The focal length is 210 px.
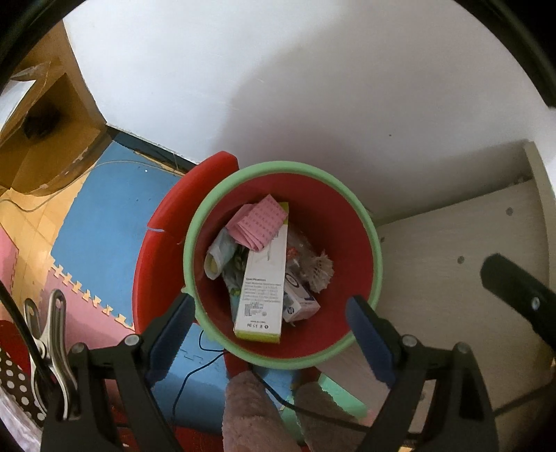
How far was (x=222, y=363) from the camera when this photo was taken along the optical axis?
646 millimetres

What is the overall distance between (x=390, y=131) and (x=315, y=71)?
132mm

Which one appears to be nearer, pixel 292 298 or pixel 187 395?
pixel 292 298

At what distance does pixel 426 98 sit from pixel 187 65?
0.351 metres

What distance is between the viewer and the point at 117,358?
0.054 meters

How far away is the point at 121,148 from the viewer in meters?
0.623

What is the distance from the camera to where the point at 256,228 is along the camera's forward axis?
28.8 cm

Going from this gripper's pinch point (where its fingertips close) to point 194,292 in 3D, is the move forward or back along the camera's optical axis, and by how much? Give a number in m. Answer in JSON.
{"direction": "forward", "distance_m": 0.094}

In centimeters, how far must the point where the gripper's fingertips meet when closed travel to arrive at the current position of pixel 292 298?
16.7

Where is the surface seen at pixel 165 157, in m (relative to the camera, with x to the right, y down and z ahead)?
(-0.341, -0.263, 0.610)

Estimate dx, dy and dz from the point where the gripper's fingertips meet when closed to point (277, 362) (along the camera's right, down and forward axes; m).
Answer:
(0.010, 0.111, 0.088)

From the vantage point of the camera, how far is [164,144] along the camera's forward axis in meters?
0.535

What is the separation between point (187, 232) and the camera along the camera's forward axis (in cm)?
23.8

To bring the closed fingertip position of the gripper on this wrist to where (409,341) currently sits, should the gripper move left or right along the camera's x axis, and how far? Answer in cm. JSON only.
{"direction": "right", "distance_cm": 5.9}

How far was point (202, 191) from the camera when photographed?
0.237m

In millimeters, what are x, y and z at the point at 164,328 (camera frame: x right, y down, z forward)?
(-45, 39, 78)

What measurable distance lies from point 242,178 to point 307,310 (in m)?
0.200

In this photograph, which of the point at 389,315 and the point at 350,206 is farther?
the point at 389,315

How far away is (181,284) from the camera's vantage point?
255 mm

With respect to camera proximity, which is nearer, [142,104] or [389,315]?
[389,315]

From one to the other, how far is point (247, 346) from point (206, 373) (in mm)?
561

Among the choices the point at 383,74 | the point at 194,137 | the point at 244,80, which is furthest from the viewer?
the point at 194,137

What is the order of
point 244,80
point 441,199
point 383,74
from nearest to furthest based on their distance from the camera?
point 383,74 → point 244,80 → point 441,199

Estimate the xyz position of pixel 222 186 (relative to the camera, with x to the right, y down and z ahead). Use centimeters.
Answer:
(-5.1, -5.5, 22.4)

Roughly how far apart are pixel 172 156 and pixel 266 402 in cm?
79.7

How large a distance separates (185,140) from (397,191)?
1.672 feet

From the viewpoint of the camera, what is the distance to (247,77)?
249 millimetres
